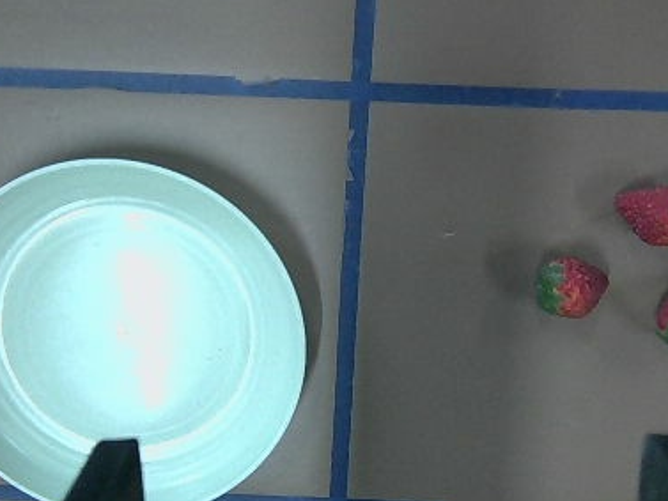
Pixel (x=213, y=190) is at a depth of 433 millimeters.
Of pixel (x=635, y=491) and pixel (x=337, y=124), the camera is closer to pixel (x=337, y=124).
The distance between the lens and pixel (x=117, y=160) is 399 millimeters.
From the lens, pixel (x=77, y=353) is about 448 millimeters away.
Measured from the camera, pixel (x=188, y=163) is 429 millimeters away.
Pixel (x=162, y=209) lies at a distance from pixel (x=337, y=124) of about 99 millimeters.
